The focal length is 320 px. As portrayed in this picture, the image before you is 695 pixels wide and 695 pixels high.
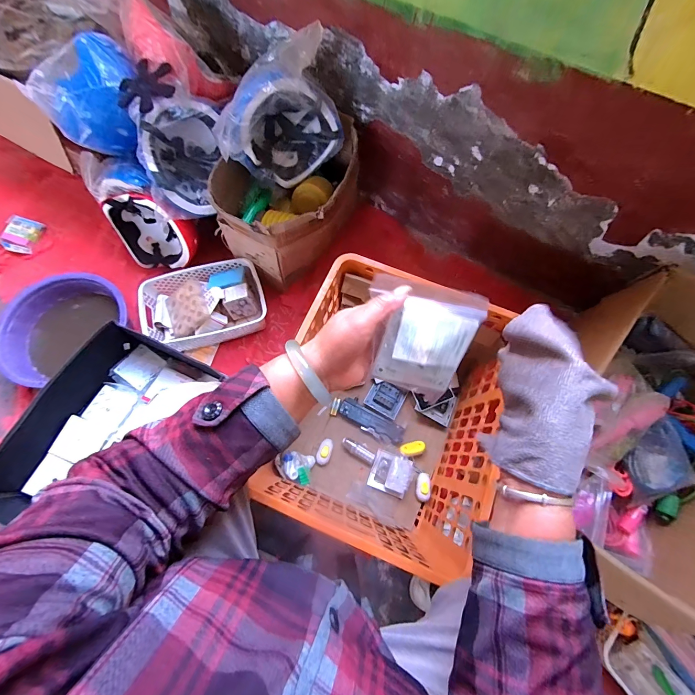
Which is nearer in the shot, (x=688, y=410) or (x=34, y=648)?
(x=34, y=648)

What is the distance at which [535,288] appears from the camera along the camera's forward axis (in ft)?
3.110

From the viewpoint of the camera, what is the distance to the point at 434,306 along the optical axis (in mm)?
311

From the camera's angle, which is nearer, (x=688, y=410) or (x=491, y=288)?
(x=688, y=410)

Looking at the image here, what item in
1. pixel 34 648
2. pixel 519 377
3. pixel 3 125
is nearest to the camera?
pixel 34 648

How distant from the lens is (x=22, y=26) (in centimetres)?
80.9

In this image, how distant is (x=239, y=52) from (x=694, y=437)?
4.346ft

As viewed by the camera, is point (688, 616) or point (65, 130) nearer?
point (688, 616)

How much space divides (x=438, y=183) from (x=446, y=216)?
106 millimetres

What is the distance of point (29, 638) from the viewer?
152mm

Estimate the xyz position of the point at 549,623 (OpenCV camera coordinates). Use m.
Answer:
(0.156, 0.213, 0.249)

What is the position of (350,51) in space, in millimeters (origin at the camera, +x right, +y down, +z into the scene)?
(7, -603, 658)

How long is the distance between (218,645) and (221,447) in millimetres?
131

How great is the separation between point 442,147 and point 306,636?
2.845 ft

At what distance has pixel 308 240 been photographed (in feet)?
2.548

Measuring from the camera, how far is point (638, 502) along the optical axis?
640 millimetres

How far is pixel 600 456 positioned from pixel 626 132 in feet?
1.897

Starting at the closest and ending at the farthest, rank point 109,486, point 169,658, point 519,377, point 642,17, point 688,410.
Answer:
1. point 169,658
2. point 109,486
3. point 519,377
4. point 642,17
5. point 688,410

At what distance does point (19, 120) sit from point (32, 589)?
4.384ft

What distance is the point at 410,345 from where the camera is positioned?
1.045ft

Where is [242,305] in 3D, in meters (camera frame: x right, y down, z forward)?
(-0.267, -0.108, 0.824)

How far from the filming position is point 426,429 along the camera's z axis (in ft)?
2.621

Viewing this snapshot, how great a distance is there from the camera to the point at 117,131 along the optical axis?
721 mm
